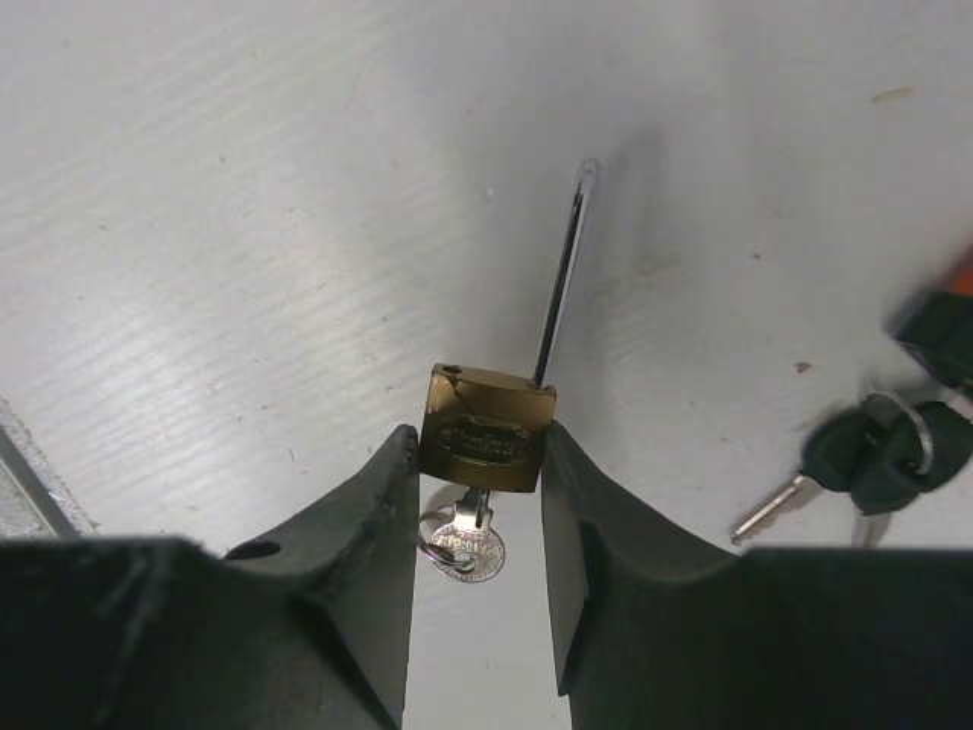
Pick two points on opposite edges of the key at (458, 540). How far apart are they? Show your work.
True size ~ 1.6 cm
Edges: (437, 547), (492, 531)
Size in pixels = sqrt((492 - 437)**2 + (547 - 531)**2) = 57 px
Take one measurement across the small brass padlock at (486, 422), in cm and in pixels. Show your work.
True size ~ 2.8 cm
Edges: (476, 486), (496, 371)
Size in pixels = sqrt((496 - 476)**2 + (486 - 371)**2) = 117 px
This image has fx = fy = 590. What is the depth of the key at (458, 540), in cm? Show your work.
Distance from the camera = focal length * true size / size in pixels = 590 * 1.6 / 57 = 16.6 cm
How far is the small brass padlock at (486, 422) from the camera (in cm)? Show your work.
Distance from the camera = focal length * true size / size in pixels = 590 * 2.8 / 117 = 14.1 cm
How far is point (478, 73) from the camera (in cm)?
14.9
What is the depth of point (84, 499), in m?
0.20
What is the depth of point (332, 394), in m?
0.18
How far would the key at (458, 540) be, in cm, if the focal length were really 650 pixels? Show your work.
Distance from the camera = focal length * true size / size in pixels = 650 * 1.6 / 57 = 18.2 cm
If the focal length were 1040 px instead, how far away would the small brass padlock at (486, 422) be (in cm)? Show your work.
Distance from the camera = focal length * true size / size in pixels = 1040 * 2.8 / 117 = 24.9 cm
